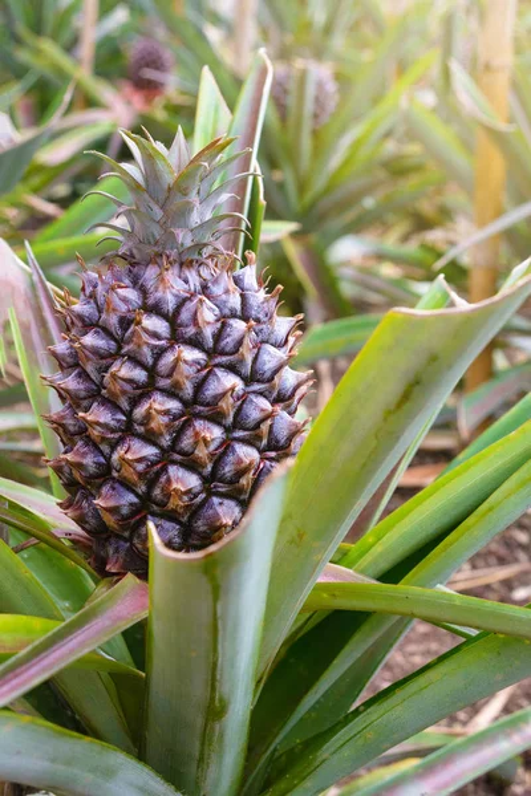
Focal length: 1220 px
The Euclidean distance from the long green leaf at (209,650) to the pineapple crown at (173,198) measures 22.5 cm.
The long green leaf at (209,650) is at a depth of 53.5 cm.
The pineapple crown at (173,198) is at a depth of 60.9 cm.
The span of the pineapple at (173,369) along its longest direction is 21.9 cm.
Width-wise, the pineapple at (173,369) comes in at 12.5 cm.
